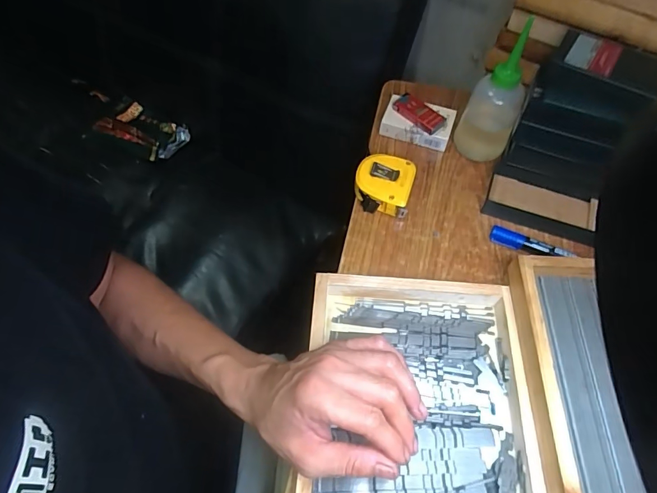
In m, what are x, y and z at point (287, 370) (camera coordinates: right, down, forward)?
(-0.032, 0.097, 0.327)

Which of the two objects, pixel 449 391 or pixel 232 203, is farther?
pixel 232 203

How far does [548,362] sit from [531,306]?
5.1cm

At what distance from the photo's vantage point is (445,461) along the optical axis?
1.141ft

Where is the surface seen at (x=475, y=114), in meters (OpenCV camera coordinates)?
(0.179, -0.162, 0.507)

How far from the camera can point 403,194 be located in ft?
1.576

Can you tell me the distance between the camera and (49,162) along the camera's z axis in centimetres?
98.9

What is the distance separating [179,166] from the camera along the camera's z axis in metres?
0.996

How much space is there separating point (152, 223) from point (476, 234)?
0.715 metres

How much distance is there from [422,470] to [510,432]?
8.9cm

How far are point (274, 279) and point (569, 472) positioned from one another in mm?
640

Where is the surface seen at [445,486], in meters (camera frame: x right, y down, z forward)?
(0.095, 0.196, 0.339)

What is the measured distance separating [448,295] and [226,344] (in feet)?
0.733

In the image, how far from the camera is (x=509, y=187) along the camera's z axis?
20.02 inches

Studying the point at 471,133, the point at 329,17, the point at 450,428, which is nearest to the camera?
the point at 450,428

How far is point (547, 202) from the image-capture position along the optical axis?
0.501m

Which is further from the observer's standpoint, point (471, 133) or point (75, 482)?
point (471, 133)

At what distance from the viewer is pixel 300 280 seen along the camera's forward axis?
86.2 cm

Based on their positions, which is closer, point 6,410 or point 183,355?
point 6,410

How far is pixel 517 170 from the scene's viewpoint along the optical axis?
1.659ft

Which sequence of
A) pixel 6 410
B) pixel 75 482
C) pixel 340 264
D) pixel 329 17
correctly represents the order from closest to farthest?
pixel 6 410, pixel 75 482, pixel 340 264, pixel 329 17

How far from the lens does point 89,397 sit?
11.50 inches

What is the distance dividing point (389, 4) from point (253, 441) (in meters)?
0.701
